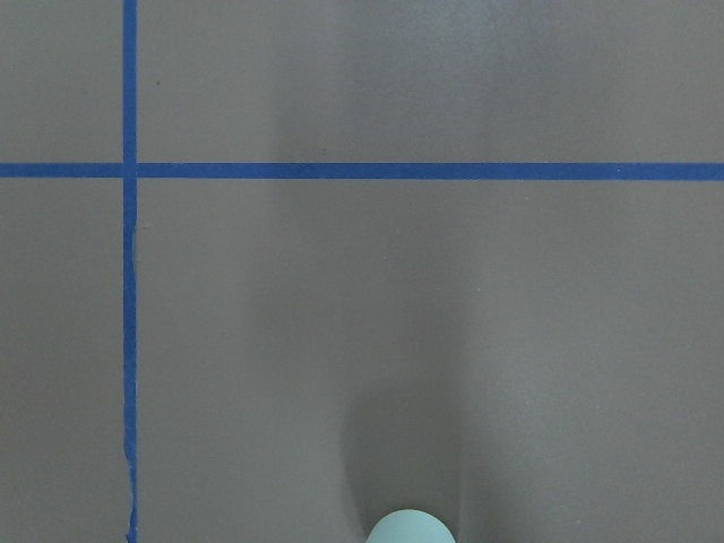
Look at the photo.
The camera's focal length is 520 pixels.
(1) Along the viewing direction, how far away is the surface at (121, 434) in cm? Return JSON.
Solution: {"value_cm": 36.9}
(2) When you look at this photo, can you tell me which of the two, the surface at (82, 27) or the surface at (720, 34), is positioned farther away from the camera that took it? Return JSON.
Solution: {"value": "surface at (82, 27)"}
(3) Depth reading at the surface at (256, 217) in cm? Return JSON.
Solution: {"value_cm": 34.3}
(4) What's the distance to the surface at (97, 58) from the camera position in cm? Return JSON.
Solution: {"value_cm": 35.2}
